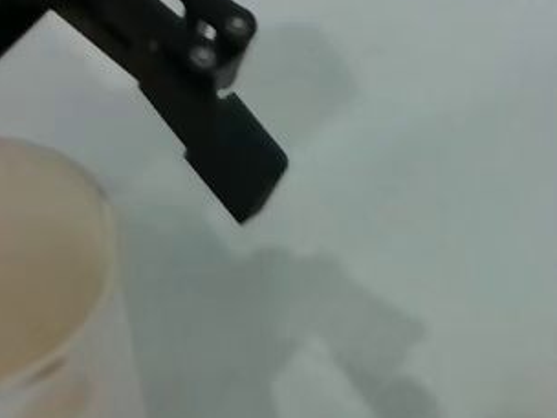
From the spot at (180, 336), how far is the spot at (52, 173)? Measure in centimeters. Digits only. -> 9.0
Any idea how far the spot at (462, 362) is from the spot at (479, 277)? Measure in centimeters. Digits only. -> 3.1
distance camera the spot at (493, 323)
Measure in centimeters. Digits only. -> 31.1
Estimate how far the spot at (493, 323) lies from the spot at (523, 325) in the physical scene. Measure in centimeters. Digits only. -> 0.8
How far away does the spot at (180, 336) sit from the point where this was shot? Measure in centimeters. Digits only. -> 31.9
